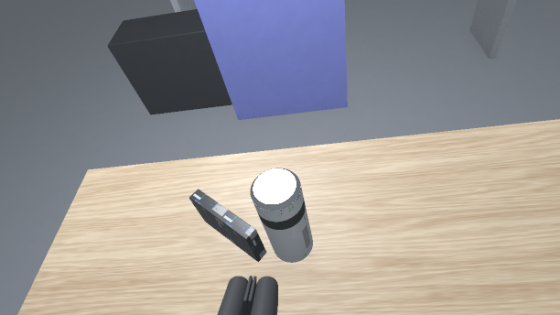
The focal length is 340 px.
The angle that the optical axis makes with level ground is 48 degrees.
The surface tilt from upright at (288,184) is 90 degrees.
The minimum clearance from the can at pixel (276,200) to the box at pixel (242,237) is 1 cm.
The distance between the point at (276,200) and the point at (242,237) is 9 cm.
